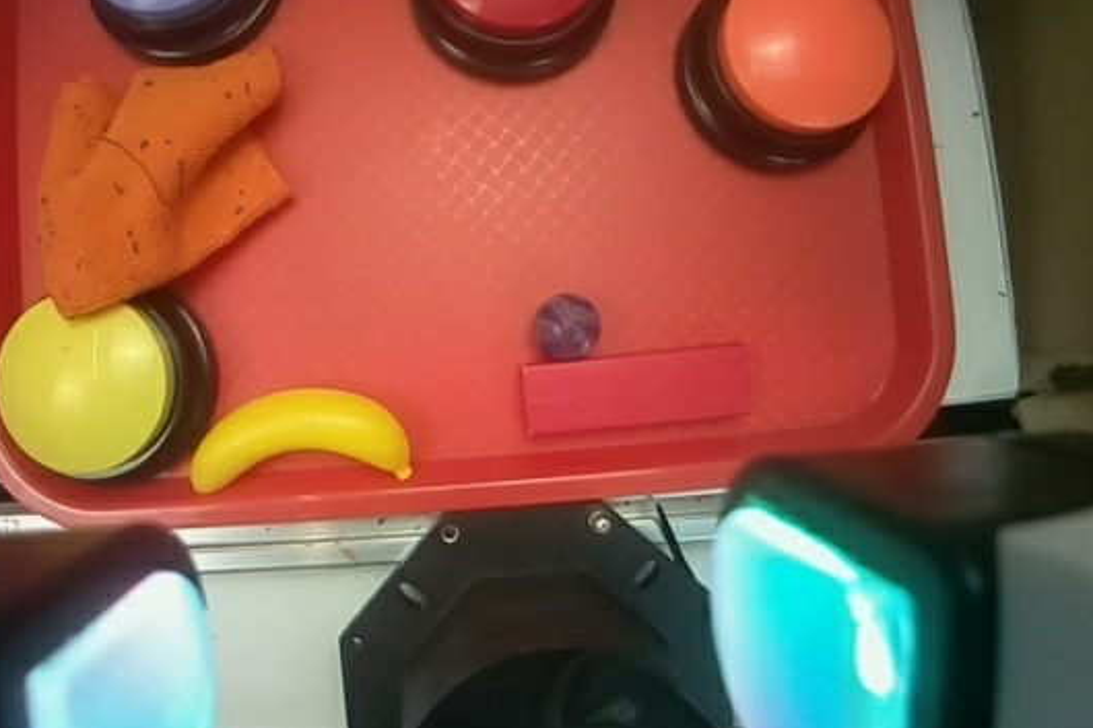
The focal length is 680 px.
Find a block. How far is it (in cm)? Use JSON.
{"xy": [636, 390], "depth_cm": 27.8}
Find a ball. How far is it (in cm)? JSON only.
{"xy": [570, 324], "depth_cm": 26.8}
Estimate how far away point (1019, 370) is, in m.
0.300
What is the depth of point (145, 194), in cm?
25.0
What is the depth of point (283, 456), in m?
0.281
